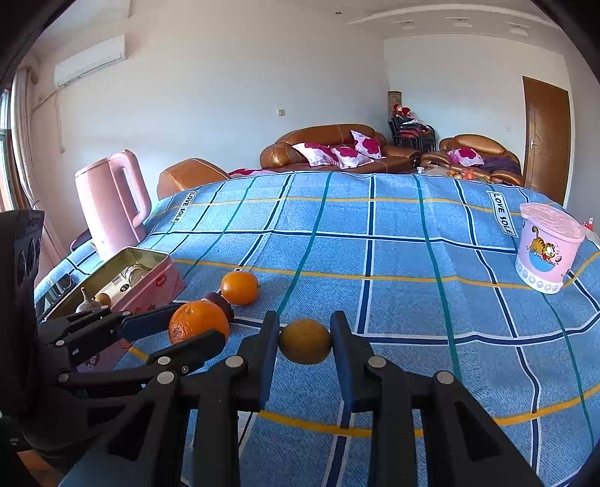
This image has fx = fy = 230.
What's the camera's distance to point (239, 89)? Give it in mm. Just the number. 1988
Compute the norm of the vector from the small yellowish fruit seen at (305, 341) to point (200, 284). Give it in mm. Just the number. 206
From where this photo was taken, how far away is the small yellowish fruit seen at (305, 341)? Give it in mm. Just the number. 106
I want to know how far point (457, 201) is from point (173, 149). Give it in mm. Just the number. 2429
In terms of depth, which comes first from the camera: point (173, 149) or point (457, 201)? point (457, 201)
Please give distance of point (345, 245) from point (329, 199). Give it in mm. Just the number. 109
